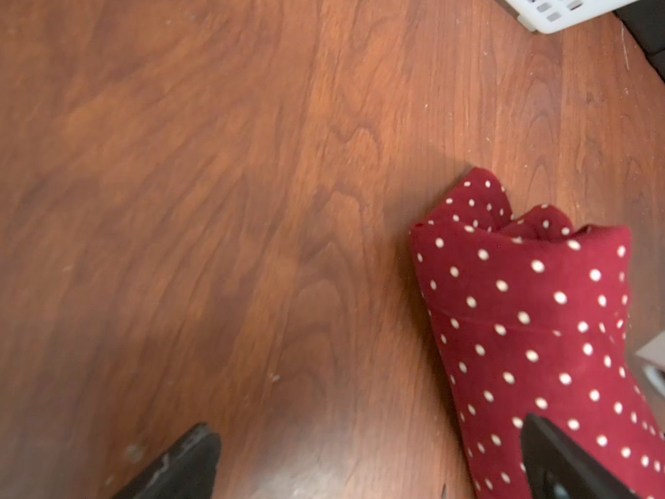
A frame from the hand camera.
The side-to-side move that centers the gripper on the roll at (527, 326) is 5.6 centimetres right.
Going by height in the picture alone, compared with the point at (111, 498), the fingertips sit higher.
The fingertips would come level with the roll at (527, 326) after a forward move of 3.0 centimetres.
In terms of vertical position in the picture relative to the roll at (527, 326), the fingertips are further down.
